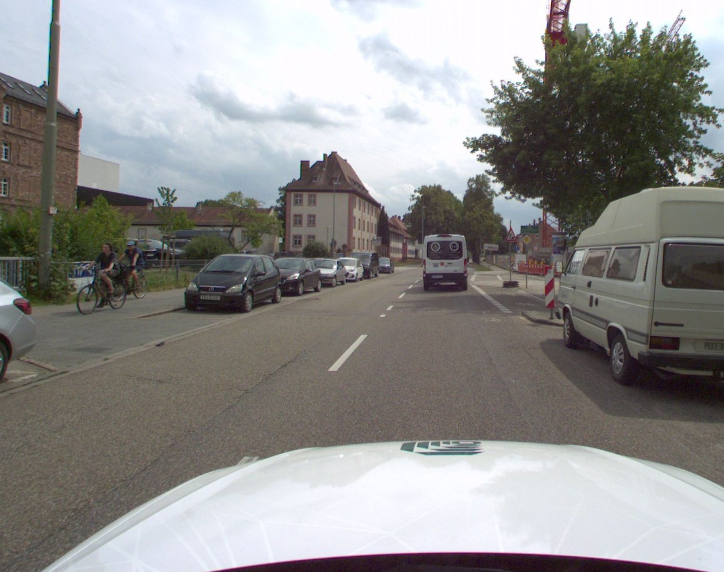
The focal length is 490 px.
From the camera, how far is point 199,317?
43.0 ft

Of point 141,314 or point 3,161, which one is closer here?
point 141,314

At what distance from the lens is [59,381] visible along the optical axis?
6.86 meters

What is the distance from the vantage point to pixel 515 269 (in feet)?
171

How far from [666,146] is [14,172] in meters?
65.1

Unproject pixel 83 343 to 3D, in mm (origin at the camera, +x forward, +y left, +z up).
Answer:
(9367, 4656, -939)

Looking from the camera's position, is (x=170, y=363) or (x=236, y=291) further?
(x=236, y=291)

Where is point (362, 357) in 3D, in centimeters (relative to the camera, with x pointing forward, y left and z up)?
(771, -7, -107)

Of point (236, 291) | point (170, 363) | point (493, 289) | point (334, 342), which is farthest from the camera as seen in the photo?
point (493, 289)

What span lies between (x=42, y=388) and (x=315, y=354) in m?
3.41

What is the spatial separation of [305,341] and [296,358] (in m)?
1.46

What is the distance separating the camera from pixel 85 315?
42.3 feet

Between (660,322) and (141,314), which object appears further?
(141,314)

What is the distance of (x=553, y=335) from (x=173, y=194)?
2115 centimetres

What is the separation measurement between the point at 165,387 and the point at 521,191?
55.7 feet

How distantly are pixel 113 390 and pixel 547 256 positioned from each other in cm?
5167

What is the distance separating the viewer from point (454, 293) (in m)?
20.0

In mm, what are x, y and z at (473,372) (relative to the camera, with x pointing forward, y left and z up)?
(6485, -1523, -1129)

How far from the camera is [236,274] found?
14507 mm

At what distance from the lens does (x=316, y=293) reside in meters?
21.7

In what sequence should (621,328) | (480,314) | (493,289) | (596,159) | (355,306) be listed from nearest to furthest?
1. (621,328)
2. (480,314)
3. (355,306)
4. (596,159)
5. (493,289)

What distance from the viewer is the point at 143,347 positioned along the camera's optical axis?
9.19 m

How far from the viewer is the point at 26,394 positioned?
6231mm
